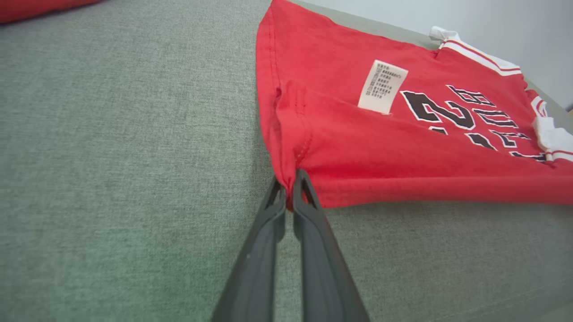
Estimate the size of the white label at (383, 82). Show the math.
Real size ≈ 3.3 cm
Edges: (372, 110), (391, 65)
Size in pixels = √((391 - 372)² + (110 - 65)²) = 49 px
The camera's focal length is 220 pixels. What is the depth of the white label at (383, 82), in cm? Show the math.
Depth = focal length · real size / size in pixels = 220 · 3.3 / 49 = 14.8 cm
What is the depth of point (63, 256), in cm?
9.1
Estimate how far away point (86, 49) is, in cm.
14.9
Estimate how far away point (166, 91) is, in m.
0.14
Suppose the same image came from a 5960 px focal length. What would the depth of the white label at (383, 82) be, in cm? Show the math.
Depth = focal length · real size / size in pixels = 5960 · 3.3 / 49 = 401.4 cm
